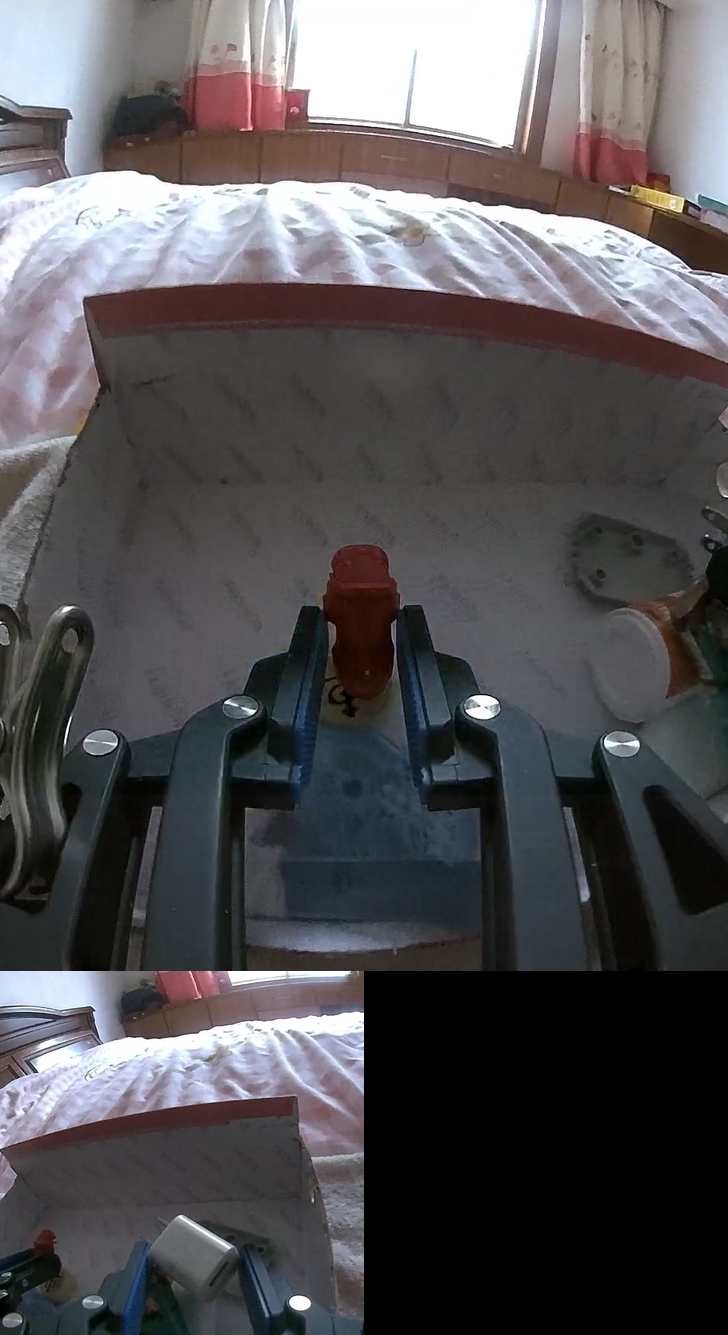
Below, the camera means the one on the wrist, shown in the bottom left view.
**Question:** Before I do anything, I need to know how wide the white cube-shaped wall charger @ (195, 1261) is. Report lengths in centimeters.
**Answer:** 3.4

